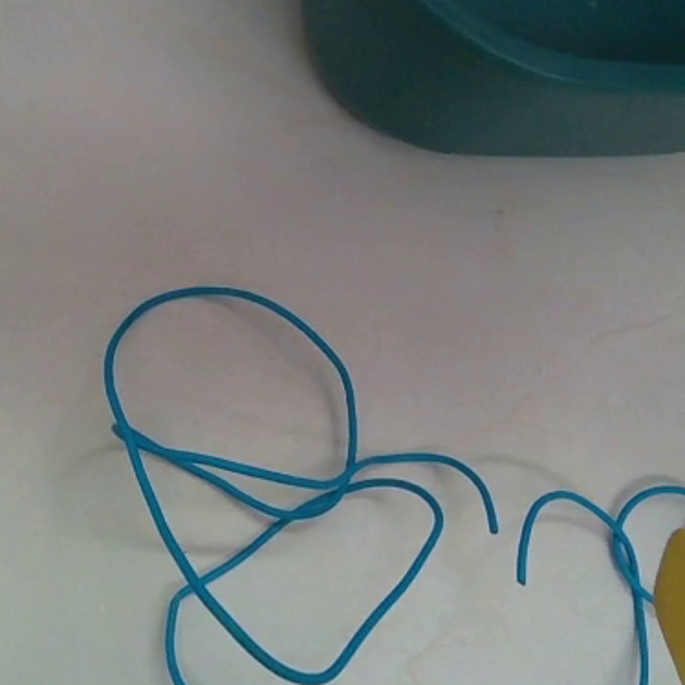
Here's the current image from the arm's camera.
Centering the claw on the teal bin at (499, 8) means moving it 0.061m to the right and 0.058m up.
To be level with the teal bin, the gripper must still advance 0.159m.
